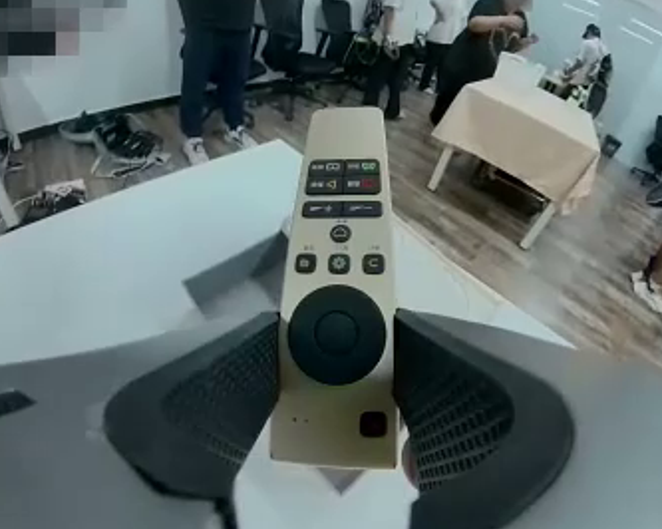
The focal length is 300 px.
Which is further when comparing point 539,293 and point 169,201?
point 539,293

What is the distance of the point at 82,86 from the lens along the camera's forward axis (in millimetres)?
1495

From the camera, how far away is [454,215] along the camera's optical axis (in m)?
1.832

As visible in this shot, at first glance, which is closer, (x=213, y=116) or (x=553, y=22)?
(x=213, y=116)

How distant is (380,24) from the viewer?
5.691ft

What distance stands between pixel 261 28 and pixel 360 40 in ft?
2.687

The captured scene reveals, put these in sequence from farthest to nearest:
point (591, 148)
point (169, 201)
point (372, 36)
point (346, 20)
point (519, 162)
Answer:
point (346, 20) → point (372, 36) → point (519, 162) → point (591, 148) → point (169, 201)

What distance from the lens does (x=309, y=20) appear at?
229.4 cm

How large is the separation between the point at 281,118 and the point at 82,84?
1573 millimetres

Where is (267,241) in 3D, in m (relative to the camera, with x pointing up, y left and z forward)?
(0.025, 0.073, 0.344)

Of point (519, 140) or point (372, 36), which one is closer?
point (519, 140)

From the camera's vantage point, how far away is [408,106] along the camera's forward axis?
2977mm

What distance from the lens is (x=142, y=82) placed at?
5.802 feet

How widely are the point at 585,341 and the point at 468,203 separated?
3.644 feet

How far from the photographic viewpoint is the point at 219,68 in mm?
1423

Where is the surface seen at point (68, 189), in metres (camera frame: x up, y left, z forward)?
(0.304, 1.431, 1.310)

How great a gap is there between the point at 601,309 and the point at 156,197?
220.0 cm

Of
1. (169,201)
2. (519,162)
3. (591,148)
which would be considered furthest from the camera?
(519,162)

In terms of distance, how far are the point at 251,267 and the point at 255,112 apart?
2395 millimetres

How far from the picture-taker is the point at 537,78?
59.88 inches

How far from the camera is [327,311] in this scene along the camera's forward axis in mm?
108

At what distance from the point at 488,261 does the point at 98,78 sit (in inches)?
111.74

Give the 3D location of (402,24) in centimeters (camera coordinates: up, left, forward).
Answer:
(173.6, -54.6, 171.1)
